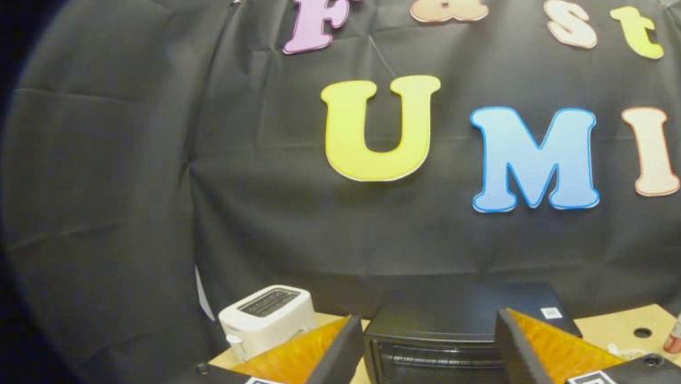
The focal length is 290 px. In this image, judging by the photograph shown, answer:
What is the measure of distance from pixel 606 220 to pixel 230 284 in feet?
4.013

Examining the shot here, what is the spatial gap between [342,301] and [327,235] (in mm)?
228

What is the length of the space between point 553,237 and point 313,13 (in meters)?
1.121

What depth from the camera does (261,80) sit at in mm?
893

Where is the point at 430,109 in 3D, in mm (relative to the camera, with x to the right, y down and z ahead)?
(229, -251, 700)

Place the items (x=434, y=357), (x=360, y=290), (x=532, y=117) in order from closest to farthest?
(x=434, y=357)
(x=532, y=117)
(x=360, y=290)

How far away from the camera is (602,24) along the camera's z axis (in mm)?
472

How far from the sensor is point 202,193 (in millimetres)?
960

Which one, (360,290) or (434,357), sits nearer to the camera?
(434,357)

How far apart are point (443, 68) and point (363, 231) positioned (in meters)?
0.555

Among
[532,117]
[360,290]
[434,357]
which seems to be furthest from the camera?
[360,290]

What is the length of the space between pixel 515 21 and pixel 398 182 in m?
0.662

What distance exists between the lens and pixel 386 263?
0.748 m

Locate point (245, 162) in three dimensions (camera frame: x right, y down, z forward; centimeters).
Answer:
(-31.5, -10.3, 89.6)

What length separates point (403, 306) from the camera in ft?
1.625

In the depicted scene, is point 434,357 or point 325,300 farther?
point 325,300

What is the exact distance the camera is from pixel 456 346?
1.135ft

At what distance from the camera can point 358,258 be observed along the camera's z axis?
0.774m

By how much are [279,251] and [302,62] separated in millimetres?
671

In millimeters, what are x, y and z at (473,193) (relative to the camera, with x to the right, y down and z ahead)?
(332, 5, 664)

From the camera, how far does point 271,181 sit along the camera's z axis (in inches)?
33.89

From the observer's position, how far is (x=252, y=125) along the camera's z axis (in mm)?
893

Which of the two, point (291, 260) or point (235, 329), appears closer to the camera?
point (235, 329)
